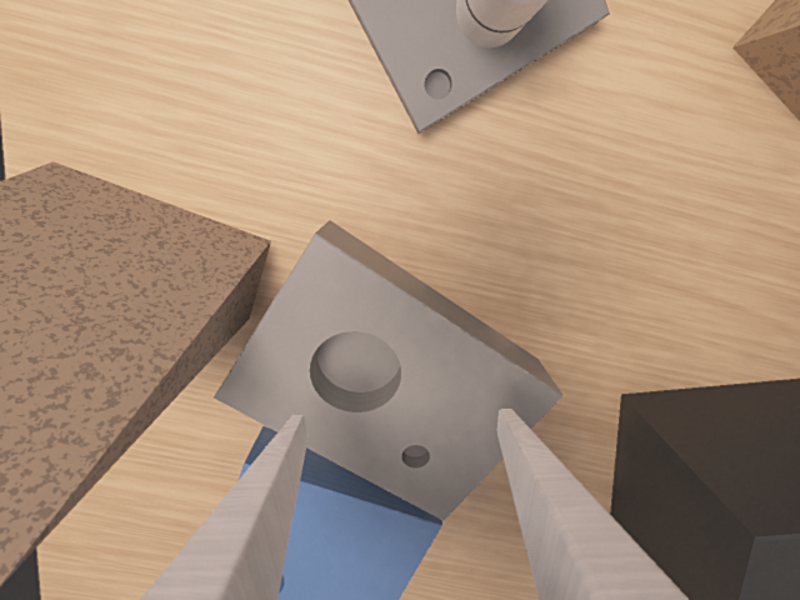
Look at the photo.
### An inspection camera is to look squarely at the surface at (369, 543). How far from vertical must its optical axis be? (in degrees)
0 degrees

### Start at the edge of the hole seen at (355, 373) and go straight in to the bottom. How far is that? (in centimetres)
1.4 cm

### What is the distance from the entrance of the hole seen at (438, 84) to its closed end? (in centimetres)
0.5 cm

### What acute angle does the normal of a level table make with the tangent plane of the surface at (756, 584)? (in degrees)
90 degrees

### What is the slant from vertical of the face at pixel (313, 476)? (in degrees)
0 degrees

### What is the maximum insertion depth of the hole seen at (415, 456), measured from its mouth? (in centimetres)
0.6 cm

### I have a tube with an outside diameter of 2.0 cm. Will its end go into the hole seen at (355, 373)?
yes

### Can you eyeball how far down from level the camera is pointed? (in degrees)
70 degrees

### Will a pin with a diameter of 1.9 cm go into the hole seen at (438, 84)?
no

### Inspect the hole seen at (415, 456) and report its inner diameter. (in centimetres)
1.1 cm

